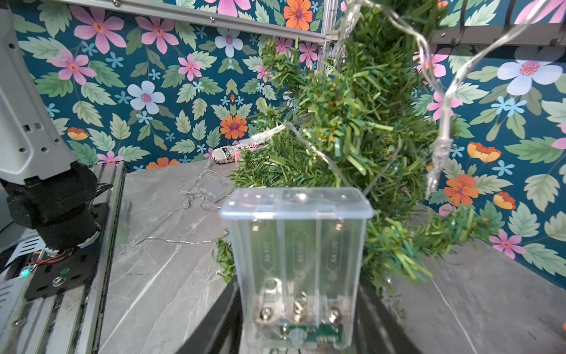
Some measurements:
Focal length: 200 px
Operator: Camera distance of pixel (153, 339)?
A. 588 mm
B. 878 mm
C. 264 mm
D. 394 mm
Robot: C
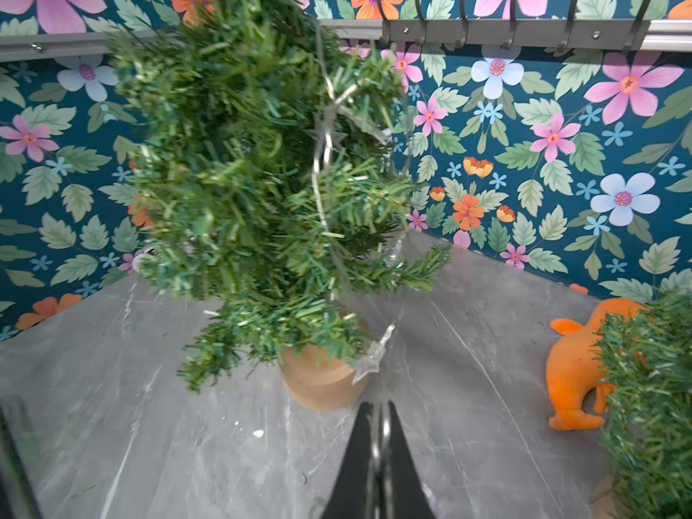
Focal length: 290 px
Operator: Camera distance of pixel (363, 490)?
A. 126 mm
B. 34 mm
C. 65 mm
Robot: C
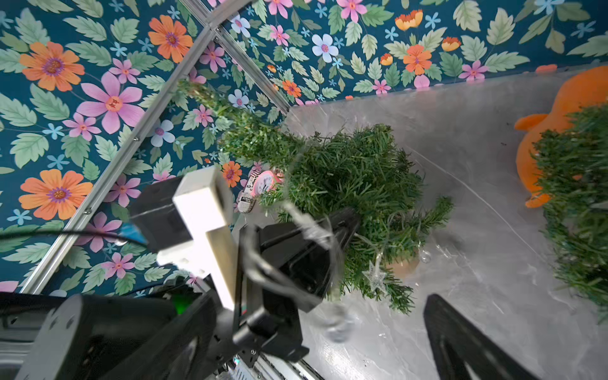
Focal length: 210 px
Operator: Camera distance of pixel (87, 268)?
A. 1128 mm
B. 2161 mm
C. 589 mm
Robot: C
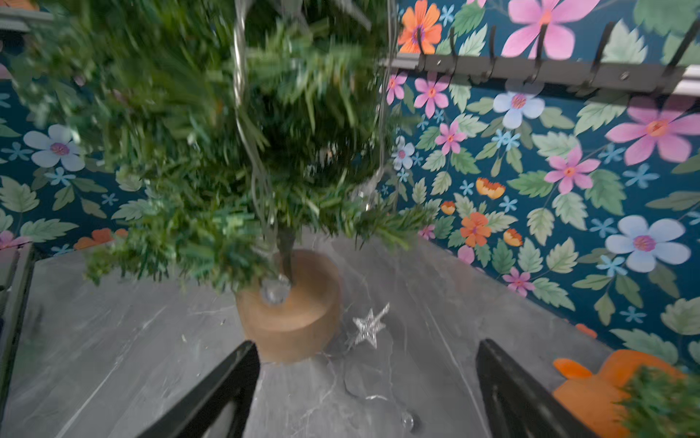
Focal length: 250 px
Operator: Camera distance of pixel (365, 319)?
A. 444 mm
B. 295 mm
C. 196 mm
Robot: A
